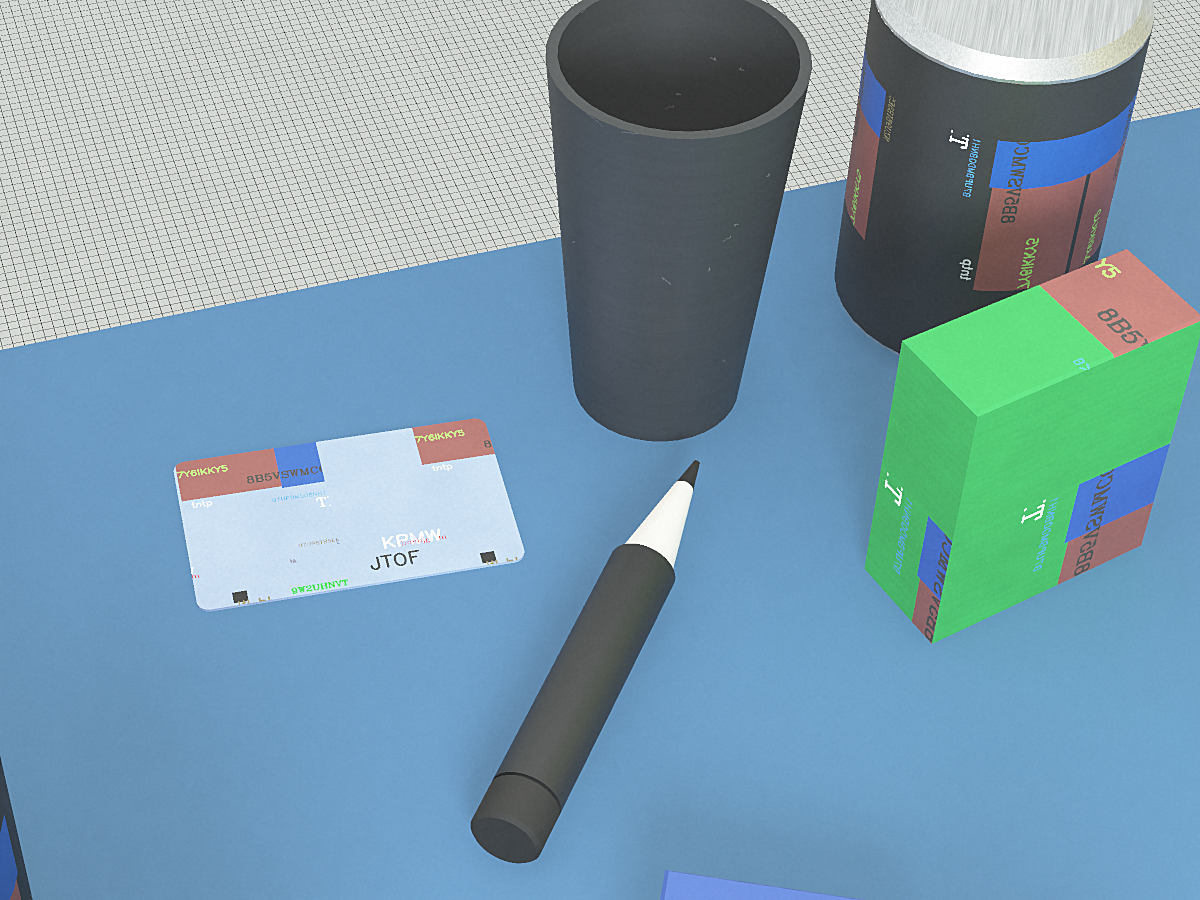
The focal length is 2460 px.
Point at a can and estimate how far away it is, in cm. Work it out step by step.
Position in the image: (982, 152)
Edge pixels: (850, 154), (1113, 189)
Apparent size = √((1113 - 850)² + (189 - 154)²) = 265 px
Physical size ≈ 7.2 cm
Depth = focal length × physical size / apparent size = 2460 × 7.2 / 265 = 66.8 cm
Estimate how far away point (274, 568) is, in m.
0.64
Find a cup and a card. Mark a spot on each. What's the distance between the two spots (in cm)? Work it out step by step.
Cup: pixel (669, 197), depth ≈ 60.7 cm
Card: pixel (344, 514), depth ≈ 65.4 cm
Offset in the image plane ≈ 11.6 cm
Depth offset = 65.4 - 60.7 = 4.7 cm
Straight-line distance = √(offset in the image plane² + depth offset²) = √(11.6² + 4.7²) = 12.5 cm
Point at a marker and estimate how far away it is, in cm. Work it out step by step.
Position in the image: (583, 685)
Edge pixels: (564, 643), (628, 674)
Apparent size = √((628 - 564)² + (674 - 643)²) = 71 px
Physical size ≈ 1.7 cm
Depth = focal length × physical size / apparent size = 2460 × 1.7 / 71 = 58.9 cm
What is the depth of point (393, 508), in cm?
65.7
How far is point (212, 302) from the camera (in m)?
1.88
